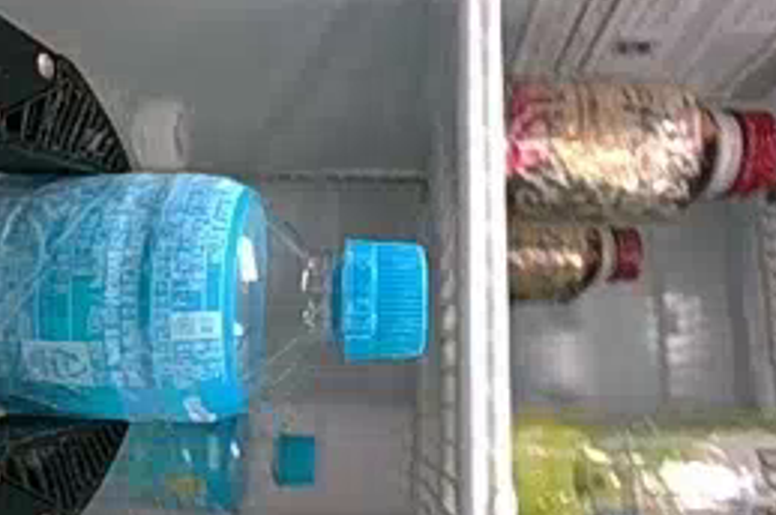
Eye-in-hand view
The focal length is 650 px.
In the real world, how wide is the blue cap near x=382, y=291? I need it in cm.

Probably around 2.3 cm.

